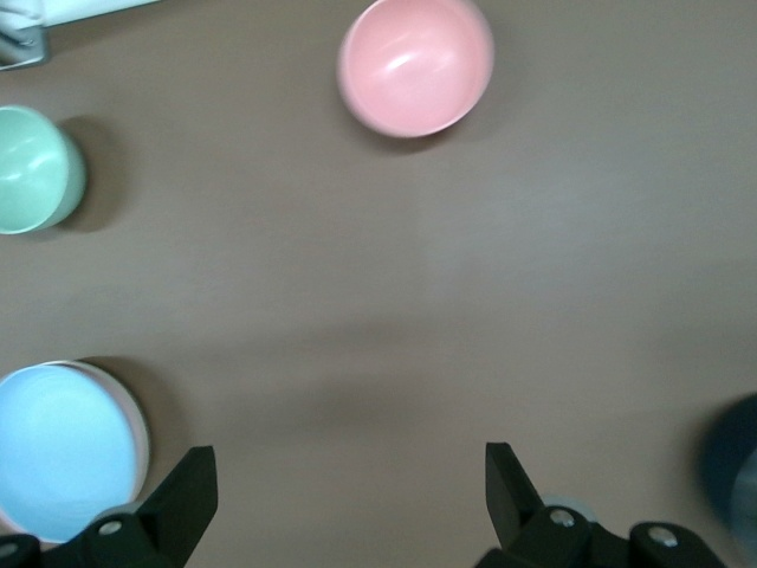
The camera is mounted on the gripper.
Is the pink plate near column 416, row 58 at a distance of less than 21 centimeters from the tips of the gripper fingers? Answer yes or no.
Answer: No
